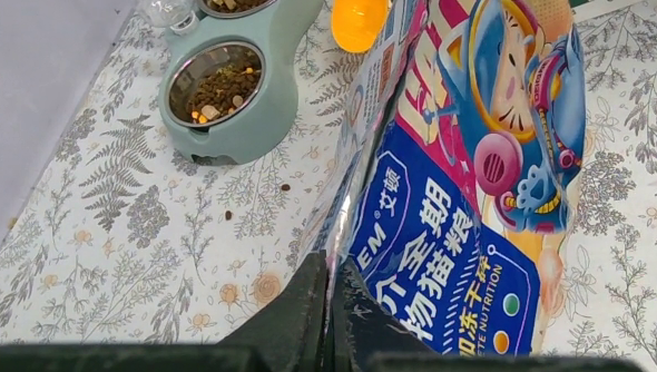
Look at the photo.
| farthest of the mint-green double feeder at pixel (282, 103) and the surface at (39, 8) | The surface at (39, 8) |
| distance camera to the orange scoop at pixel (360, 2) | 538 millimetres |
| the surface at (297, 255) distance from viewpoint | 457 millimetres |
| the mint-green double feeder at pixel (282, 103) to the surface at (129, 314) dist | 270 millimetres |
